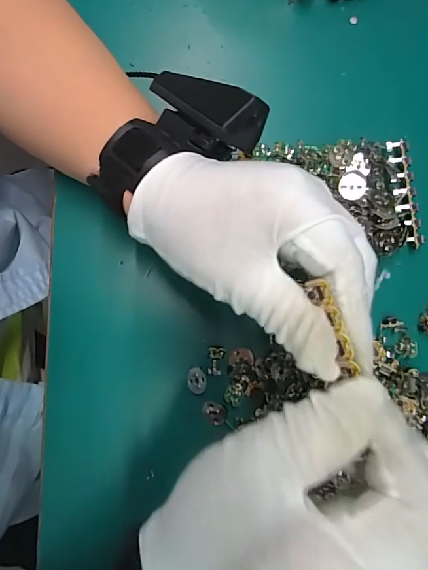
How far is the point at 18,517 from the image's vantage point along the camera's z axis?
0.397 meters

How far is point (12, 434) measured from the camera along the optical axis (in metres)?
0.280

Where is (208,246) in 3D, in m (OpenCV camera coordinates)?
(-0.003, -0.018, 0.170)

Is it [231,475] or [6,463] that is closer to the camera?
[231,475]

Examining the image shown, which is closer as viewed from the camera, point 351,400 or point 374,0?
point 351,400

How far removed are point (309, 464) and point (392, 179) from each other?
0.203 metres

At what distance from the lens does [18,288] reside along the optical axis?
0.280m

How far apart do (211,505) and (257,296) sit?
0.256ft

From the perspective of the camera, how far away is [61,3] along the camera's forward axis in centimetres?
23.5

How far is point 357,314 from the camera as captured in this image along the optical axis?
16.1 cm

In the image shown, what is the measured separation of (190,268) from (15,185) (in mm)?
323

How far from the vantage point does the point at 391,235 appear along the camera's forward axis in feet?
0.852

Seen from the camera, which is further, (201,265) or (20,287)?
(20,287)

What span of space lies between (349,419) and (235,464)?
44mm

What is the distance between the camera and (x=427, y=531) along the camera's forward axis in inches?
5.33

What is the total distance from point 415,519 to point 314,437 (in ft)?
0.113

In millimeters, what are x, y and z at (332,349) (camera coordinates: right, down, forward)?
(43, 22, 156)

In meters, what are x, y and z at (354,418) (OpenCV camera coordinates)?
(0.047, 0.044, 0.148)

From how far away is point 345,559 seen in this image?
0.452ft

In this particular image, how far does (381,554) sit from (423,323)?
17.0 cm

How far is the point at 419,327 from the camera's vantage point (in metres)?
0.274

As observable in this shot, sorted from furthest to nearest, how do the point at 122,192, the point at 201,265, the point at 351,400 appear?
the point at 122,192, the point at 201,265, the point at 351,400

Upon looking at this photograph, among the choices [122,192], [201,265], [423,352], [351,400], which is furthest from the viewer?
[423,352]
